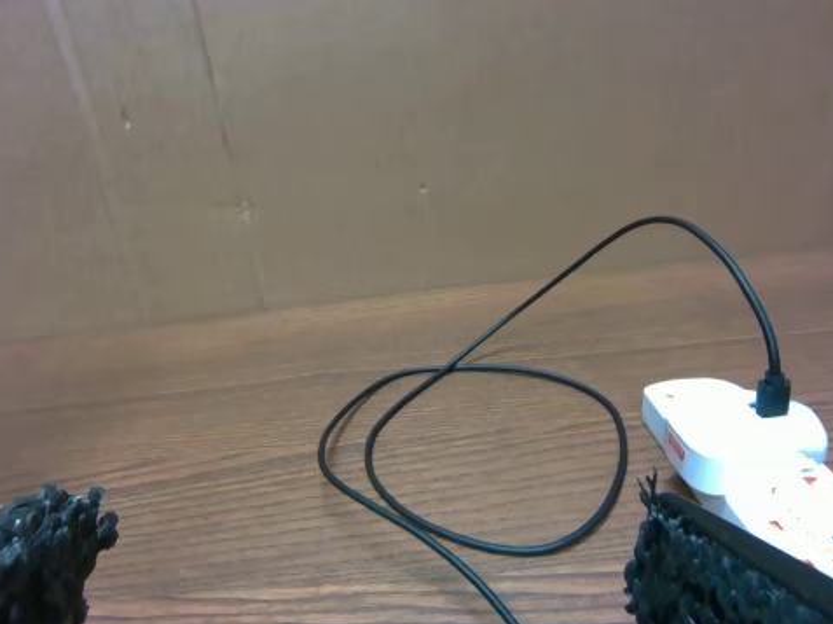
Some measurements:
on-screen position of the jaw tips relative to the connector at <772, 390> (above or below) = Below.
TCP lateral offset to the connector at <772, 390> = Right by 20 cm.
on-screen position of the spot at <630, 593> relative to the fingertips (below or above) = Below.
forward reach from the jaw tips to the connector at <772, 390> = 17 cm.
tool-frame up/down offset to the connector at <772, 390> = Down by 8 cm.
